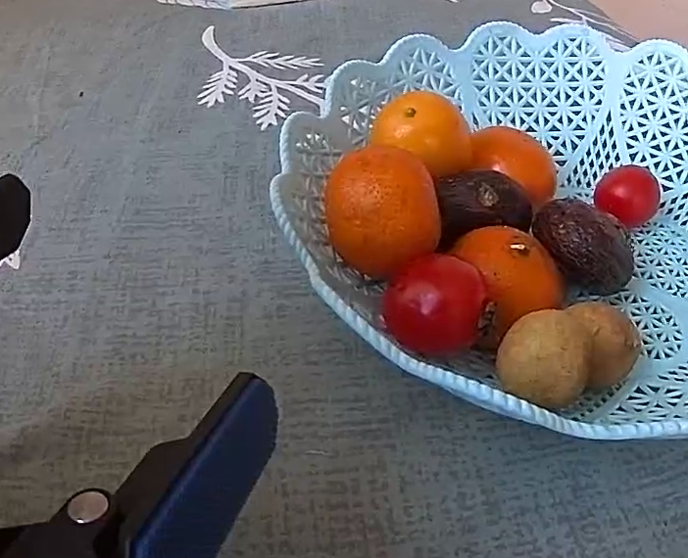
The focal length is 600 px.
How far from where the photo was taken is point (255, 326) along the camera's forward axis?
19.9 centimetres

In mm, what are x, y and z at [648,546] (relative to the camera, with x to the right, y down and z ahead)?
(73, 72, 130)

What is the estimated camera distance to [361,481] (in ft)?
0.500

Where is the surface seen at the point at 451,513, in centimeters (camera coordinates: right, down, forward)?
(2.4, 6.0, 14.5)

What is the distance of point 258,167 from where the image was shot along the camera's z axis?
0.870 feet

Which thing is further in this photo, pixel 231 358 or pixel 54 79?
pixel 54 79

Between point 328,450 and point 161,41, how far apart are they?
31.1cm

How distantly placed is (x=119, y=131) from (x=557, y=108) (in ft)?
0.716

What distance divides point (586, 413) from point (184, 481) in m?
0.111

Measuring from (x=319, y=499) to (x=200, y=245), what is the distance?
0.114 m

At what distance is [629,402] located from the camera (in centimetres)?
16.0

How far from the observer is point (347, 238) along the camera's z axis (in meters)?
0.168

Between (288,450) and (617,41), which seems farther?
(617,41)

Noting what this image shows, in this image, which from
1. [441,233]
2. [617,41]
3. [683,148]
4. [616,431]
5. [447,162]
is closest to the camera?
[616,431]

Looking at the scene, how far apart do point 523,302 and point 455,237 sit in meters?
0.033

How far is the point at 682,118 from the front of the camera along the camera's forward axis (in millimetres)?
235

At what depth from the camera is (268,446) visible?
0.114 m

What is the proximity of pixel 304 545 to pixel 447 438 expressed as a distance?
5.1 cm

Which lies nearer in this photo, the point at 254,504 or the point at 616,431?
the point at 616,431

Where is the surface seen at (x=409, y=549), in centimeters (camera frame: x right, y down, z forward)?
(1.2, 6.7, 13.8)

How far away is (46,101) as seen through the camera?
1.028ft

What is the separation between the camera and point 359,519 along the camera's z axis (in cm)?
14.4

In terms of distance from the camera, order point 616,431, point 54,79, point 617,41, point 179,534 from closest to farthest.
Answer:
point 179,534
point 616,431
point 54,79
point 617,41
